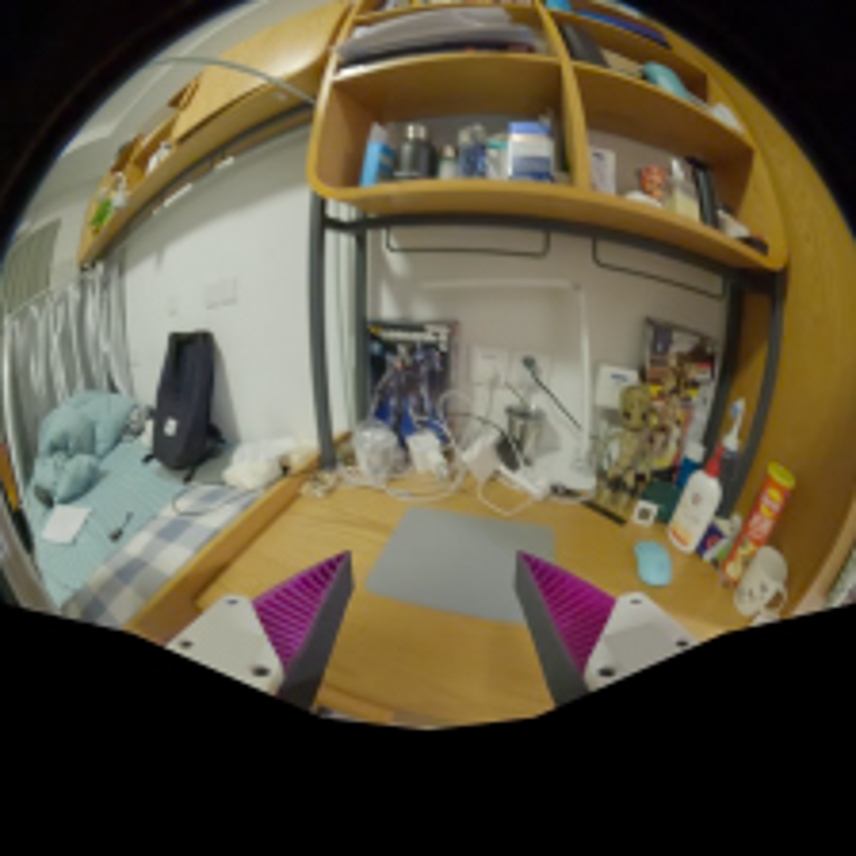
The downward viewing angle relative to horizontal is 25 degrees.
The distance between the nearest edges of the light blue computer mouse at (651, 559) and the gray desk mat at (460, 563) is 0.143 meters.
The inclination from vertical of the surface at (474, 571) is 90 degrees.
